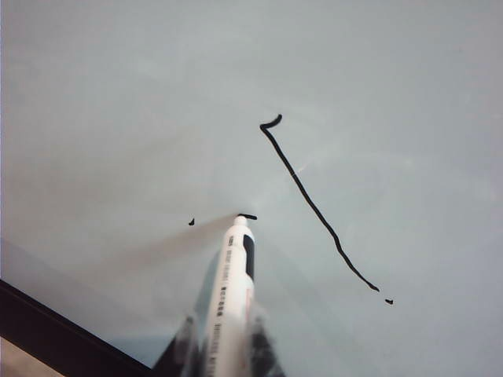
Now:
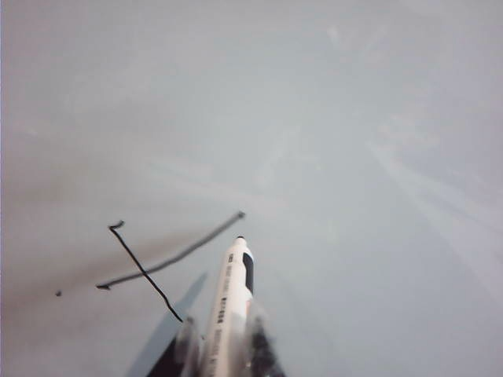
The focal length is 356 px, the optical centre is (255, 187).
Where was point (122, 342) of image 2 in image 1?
[268, 289]
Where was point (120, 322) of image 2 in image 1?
[267, 262]
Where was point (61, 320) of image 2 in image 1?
[195, 254]
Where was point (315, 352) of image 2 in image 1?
out of view
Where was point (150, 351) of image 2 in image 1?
[304, 304]
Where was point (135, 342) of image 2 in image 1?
[285, 289]
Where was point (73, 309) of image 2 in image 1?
[209, 242]
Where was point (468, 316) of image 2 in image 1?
out of view
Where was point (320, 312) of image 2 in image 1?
out of view
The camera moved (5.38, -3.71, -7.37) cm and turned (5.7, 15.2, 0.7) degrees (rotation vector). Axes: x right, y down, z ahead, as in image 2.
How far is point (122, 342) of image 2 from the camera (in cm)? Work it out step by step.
Same point in image 1: (268, 289)
Lens distortion: small
Without the rotation = (268, 289) rotated by (-5.7, -15.2, -0.7) degrees = (172, 332)
Disparity in x = 172 - 122 = 50 px
Pixels from centre = 172 - 255 = -83 px
Depth = (focal length × move right - pixels from centre × move ahead) / disparity = (356 × 5.38 - (-83) × (-7.37)) / 50 = (1915.28 - 611.71) / 50 = 1303.57 / 50 = 26.1 cm
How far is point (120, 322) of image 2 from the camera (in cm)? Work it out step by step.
Same point in image 1: (267, 262)
Lens distortion: small
Without the rotation = (267, 262) rotated by (-5.7, -15.2, -0.7) degrees = (171, 303)
Disparity in x = 171 - 120 = 51 px
Pixels from centre = 171 - 255 = -84 px
Depth = (focal length × move right - pixels from centre × move ahead) / disparity = (356 × 5.38 - (-84) × (-7.37)) / 51 = (1915.28 - 619.08) / 51 = 1296.2 / 51 = 25.4 cm
